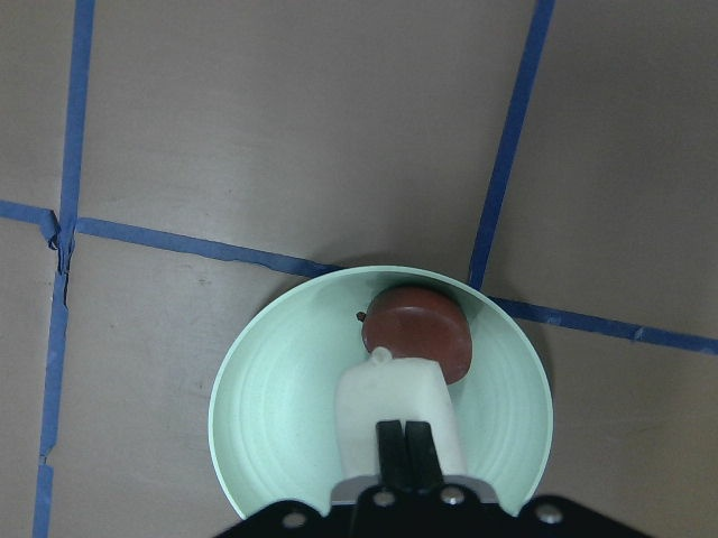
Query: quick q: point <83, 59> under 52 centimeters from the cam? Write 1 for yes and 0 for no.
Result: 1
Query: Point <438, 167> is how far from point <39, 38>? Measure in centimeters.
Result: Roughly 22.7 centimeters.
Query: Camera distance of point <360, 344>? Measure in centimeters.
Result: Its depth is about 31.1 centimeters.
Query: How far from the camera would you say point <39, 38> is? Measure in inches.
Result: Estimated at 11.0 inches.
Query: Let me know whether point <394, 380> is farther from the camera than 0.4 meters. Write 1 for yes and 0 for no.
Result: 0
